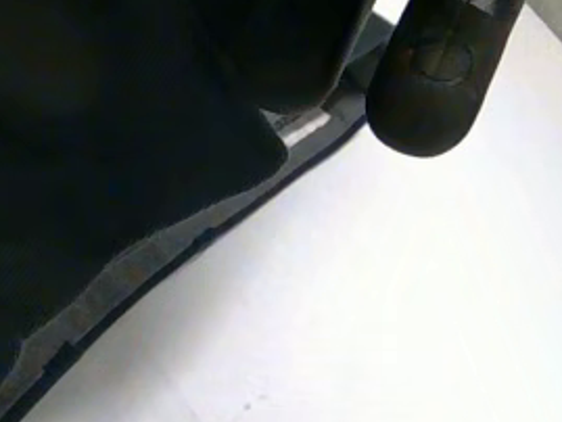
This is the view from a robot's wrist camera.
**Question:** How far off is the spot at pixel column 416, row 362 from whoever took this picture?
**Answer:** 0.290m or so.

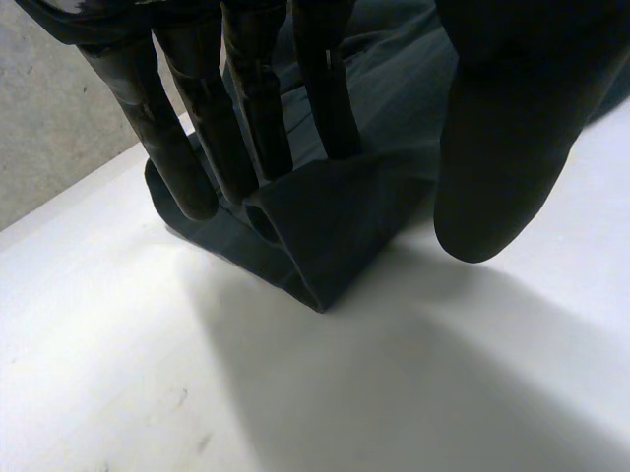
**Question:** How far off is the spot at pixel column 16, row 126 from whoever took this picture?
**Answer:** 0.540m or so.

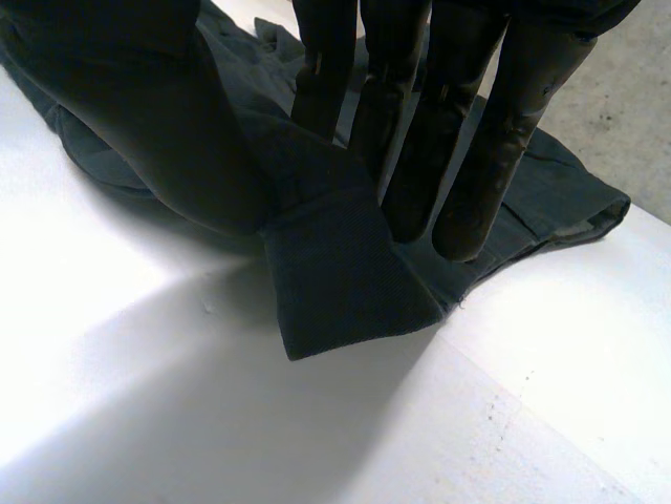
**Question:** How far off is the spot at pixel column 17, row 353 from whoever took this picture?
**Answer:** 0.117m or so.

